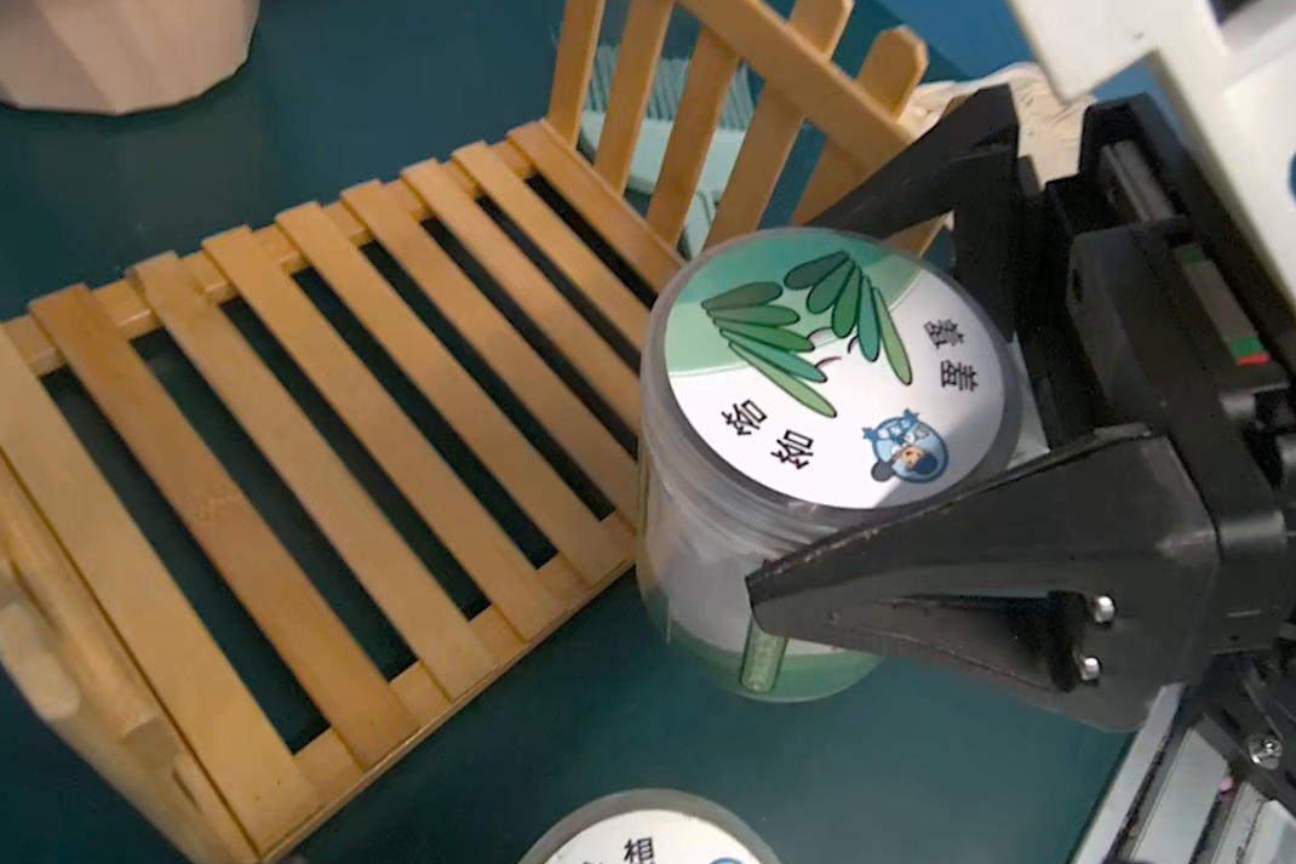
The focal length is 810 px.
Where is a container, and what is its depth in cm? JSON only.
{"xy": [833, 389], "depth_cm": 17.1}
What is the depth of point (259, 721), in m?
0.245
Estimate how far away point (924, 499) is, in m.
0.153
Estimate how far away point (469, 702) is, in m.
0.276
